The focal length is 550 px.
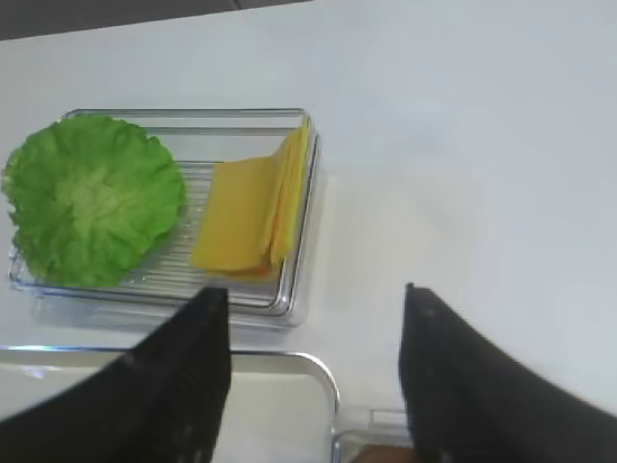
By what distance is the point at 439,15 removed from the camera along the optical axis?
45.2 centimetres

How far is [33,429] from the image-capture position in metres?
0.06

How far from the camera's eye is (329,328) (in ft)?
1.24

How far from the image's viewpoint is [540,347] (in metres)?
0.34

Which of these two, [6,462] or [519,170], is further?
[519,170]

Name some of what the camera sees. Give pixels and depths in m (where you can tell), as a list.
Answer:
- bunched green leaves (94,198): 0.400 m
- clear bin (297,266)
- fanned yellow cheese slices (252,205): 0.378 m

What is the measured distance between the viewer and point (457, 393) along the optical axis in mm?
80

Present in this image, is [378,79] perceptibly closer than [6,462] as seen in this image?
No

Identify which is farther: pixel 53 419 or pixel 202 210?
pixel 202 210

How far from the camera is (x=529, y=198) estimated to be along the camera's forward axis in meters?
0.38

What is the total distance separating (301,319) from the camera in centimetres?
38.1

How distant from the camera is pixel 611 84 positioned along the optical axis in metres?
0.39

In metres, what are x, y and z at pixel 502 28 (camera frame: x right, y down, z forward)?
(0.154, -0.161, 0.431)

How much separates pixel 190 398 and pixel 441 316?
0.152ft

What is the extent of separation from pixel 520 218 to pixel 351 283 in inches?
4.86

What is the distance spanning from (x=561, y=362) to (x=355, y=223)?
16.0cm

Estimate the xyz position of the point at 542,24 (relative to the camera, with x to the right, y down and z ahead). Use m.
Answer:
(0.182, -0.162, 0.424)

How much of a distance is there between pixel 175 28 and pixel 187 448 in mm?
503
